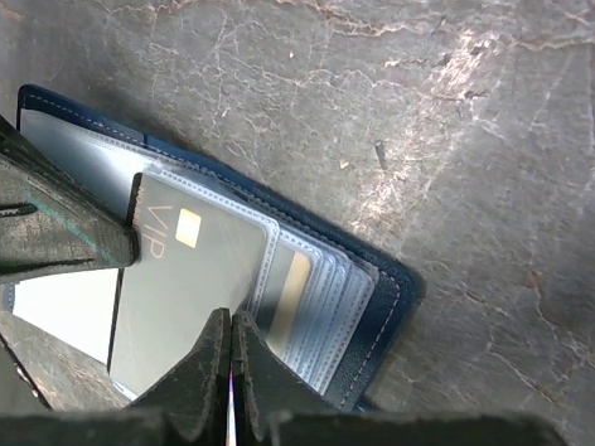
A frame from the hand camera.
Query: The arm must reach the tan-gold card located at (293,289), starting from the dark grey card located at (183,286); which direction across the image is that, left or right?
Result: Right.
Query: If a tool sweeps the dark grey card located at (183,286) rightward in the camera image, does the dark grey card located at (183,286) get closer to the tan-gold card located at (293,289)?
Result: Yes.
